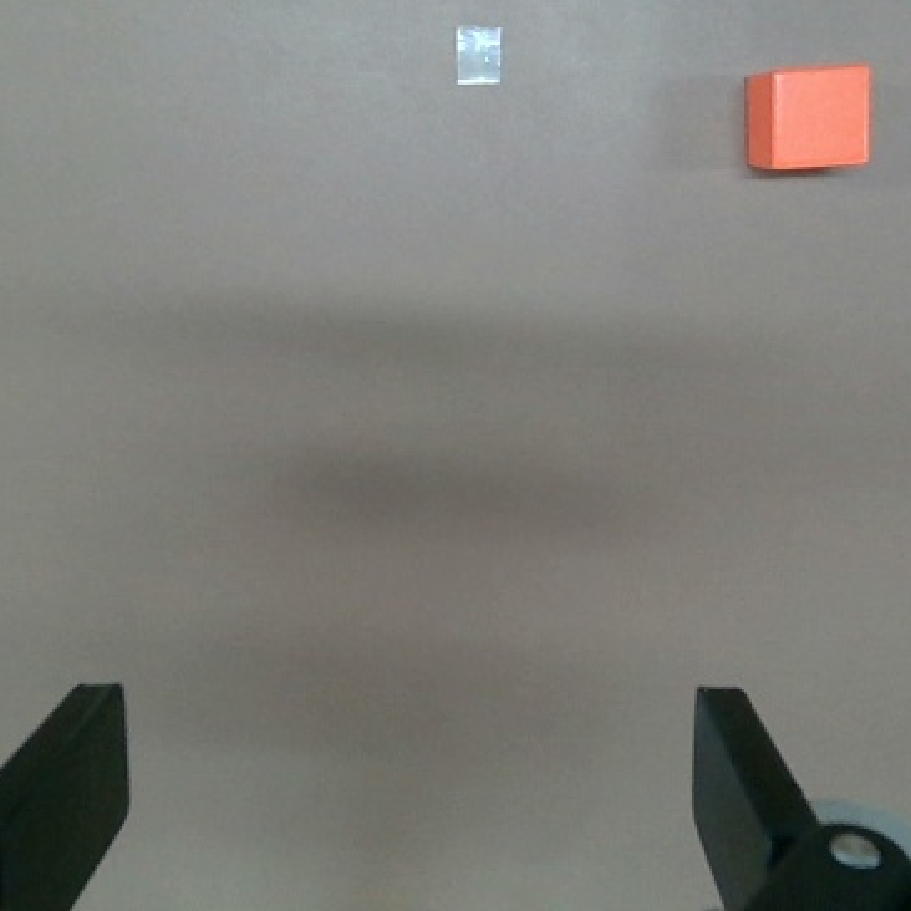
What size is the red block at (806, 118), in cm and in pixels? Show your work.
Real size ≈ 5.9 cm
Endpoints: (747, 118), (867, 118)
Size in the image = 867 − 747 = 120 px
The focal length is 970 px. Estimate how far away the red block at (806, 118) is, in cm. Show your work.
Distance = focal length × real size / size in the image = 970 × 5.9 / 120 = 47.7 cm
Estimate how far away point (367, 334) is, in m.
0.553
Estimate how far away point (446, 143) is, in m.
0.530
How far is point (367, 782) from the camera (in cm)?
61.8
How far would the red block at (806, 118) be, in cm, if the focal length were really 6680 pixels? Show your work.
Distance = focal length × real size / size in the image = 6680 × 5.9 / 120 = 328.4 cm
